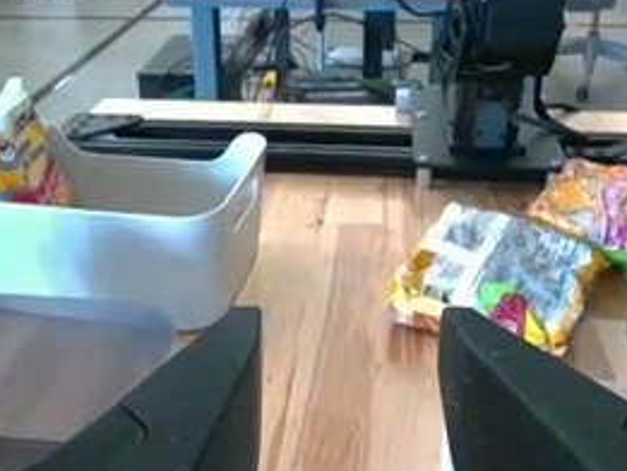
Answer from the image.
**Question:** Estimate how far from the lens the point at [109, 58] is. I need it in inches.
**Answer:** ~154.6 inches.

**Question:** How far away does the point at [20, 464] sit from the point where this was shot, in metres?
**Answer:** ~0.374 metres.

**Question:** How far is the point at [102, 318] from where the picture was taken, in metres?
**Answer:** ~0.470 metres.

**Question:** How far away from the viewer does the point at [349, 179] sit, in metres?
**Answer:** ~0.676 metres.

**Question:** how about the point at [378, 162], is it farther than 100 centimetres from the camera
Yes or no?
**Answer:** No.

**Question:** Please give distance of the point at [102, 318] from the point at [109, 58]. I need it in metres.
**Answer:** ~3.702 metres.

